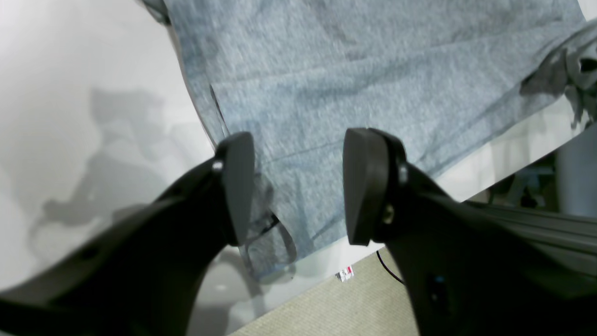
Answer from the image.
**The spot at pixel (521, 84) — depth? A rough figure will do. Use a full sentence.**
From the lens, the spot at pixel (521, 84) is about 349mm away.

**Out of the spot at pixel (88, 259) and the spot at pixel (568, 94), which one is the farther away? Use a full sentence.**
Of the two, the spot at pixel (88, 259) and the spot at pixel (568, 94), the farther is the spot at pixel (568, 94).

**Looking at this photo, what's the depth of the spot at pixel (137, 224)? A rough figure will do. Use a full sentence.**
The z-distance from the camera to the spot at pixel (137, 224) is 65mm.

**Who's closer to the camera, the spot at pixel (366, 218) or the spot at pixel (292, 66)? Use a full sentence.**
In the depth comparison of the spot at pixel (366, 218) and the spot at pixel (292, 66), the closer one is the spot at pixel (366, 218).

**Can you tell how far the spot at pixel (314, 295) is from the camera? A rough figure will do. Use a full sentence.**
The image puts the spot at pixel (314, 295) at a depth of 1136mm.

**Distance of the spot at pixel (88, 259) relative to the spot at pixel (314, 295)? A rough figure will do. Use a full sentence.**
The spot at pixel (314, 295) and the spot at pixel (88, 259) sit about 1210mm from each other.

